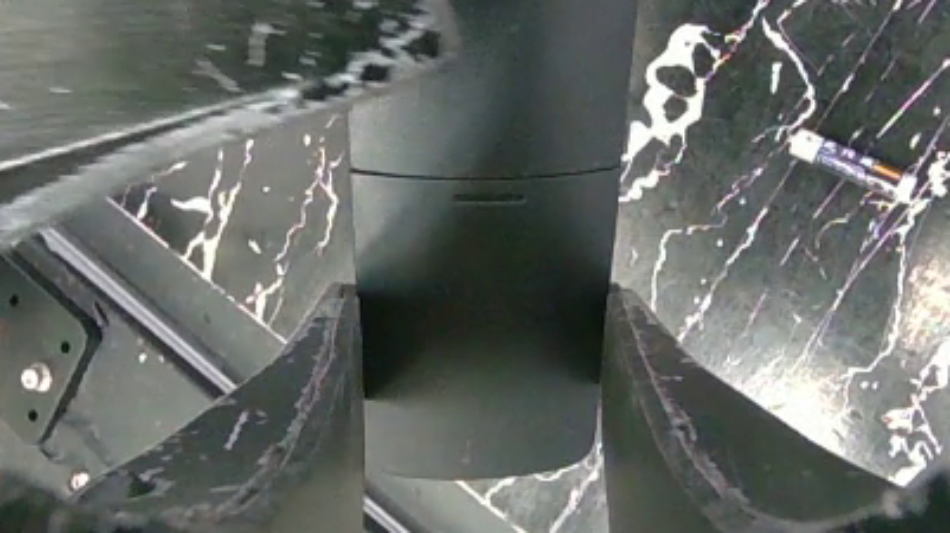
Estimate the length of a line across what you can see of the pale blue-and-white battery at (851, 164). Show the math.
True size ~ 4.4 cm
Edge pixels: (789, 139), (914, 191)
Size in pixels = sqrt((914 - 789)**2 + (191 - 139)**2) = 135 px
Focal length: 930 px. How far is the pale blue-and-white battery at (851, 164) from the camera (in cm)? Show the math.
Distance from the camera = focal length * true size / size in pixels = 930 * 4.4 / 135 = 30.3 cm
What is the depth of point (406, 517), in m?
0.387
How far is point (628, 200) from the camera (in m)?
0.351
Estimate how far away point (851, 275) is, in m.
0.321
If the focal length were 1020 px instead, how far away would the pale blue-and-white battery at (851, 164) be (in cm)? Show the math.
Distance from the camera = focal length * true size / size in pixels = 1020 * 4.4 / 135 = 33.2 cm
